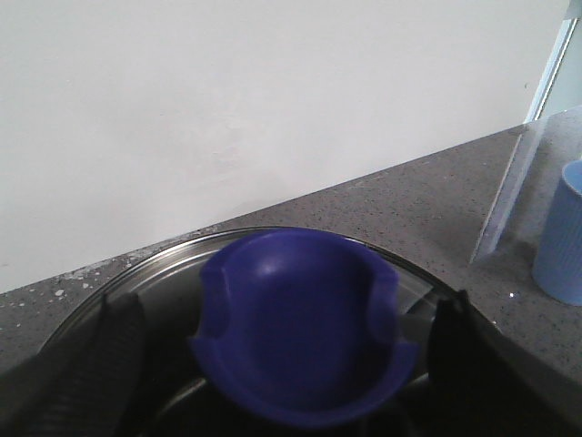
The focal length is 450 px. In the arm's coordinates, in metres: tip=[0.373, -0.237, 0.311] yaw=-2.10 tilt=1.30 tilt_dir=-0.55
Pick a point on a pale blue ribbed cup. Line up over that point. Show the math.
Pale blue ribbed cup: at (556, 272)
Where the gripper would land: (287, 341)
Gap right in the picture ≈ 0.246 m
Gap up in the picture ≈ 0.202 m
Picture right, in the arm's axes = (cos(yaw), sin(yaw)) = (cos(-2.10), sin(-2.10)) = (-0.505, -0.863)
Picture up, in the arm's axes = (-sin(yaw), cos(yaw)) = (0.863, -0.505)
Move = gap right × picture right + gap up × picture up = 0.246 × (-0.505, -0.863) + 0.202 × (0.863, -0.505) = (0.050, -0.314) m
Goal = tip + move = (0.373, -0.237) + (0.050, -0.314) = (0.423, -0.551) m
Distance to move = √(0.050² + (-0.314)²) = 0.318 m
Lined up to begin with (within 0.02 m)? 0.318 ≥ 0.02, so no
